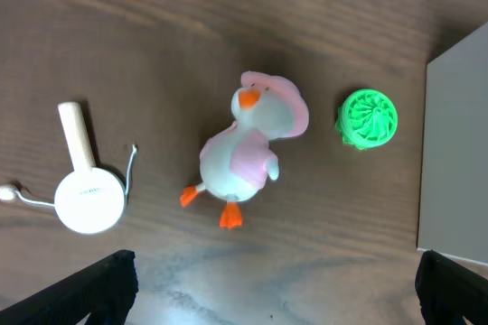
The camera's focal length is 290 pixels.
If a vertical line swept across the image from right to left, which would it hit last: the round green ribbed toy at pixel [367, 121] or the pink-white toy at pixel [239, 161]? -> the pink-white toy
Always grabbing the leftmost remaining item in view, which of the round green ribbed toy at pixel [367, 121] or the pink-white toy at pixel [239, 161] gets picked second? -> the round green ribbed toy
